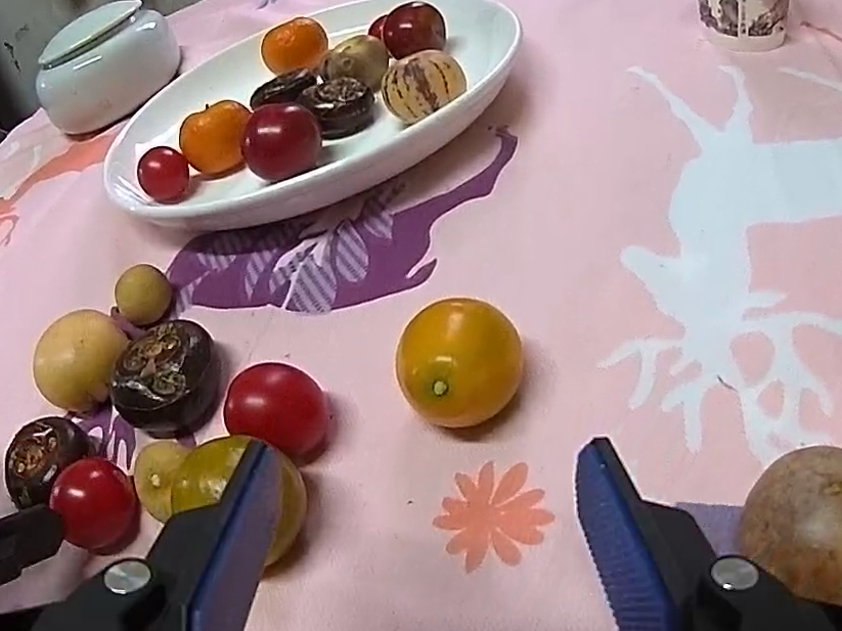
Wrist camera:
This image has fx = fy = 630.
[request] In the camera image, which way should you move to go from the brown fruit at (816,522) toward the orange tomato at (458,360), right or left? Answer in JSON.
[reply] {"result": "left"}
[request] Suppose a half-photo thumbnail must include the brown fruit at (816,522). Which half, right or left, should it show? Answer in JSON.
[reply] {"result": "right"}
